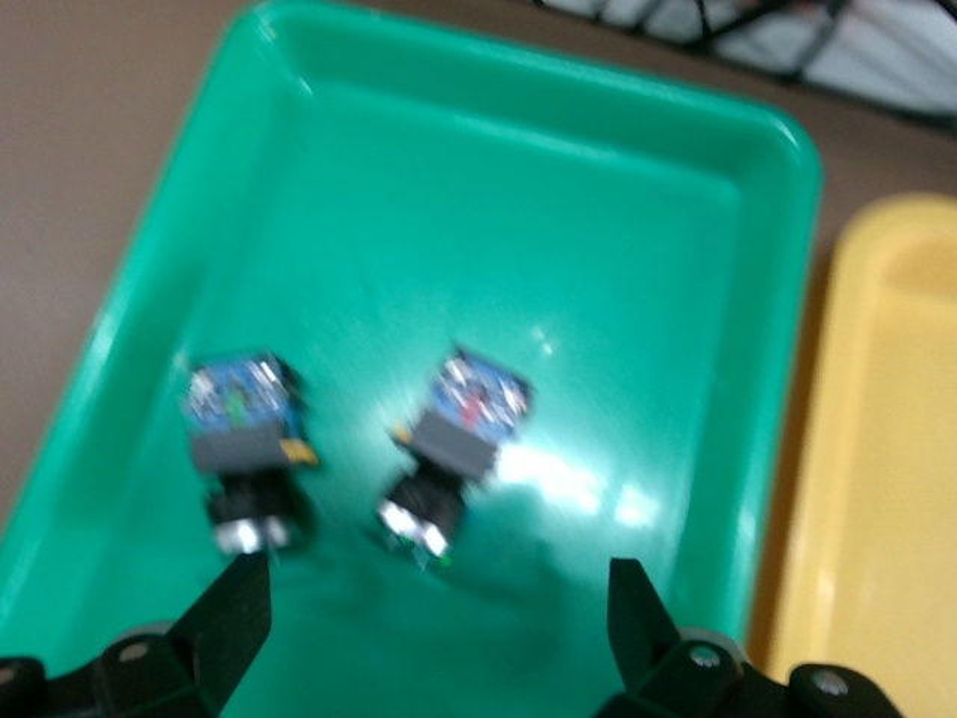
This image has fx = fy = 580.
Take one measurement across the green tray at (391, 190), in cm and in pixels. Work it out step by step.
Real size ≈ 25.2 cm
Edge pixels: (98, 314), (770, 475)
Size in the image = √((770 - 98)² + (475 - 314)²) = 691 px
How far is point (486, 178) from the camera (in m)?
0.255
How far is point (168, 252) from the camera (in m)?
0.226
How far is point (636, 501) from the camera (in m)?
0.224
